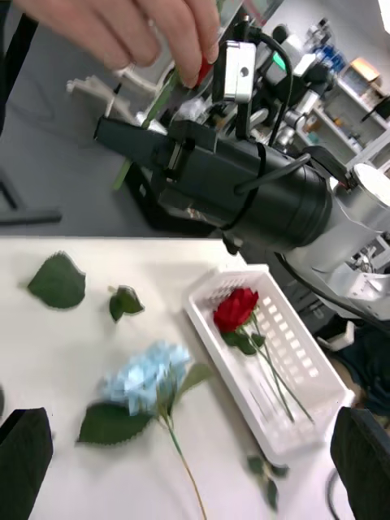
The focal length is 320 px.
Query: Relative to where the blue flower is, is the red rose farther from the lens or closer to it?
Result: farther
Query: On the image's horizontal axis, does the red rose fall left or right of the blue flower?
Result: right
Query: is the red rose too wide for a gripper opening of 4 cm?
Result: yep
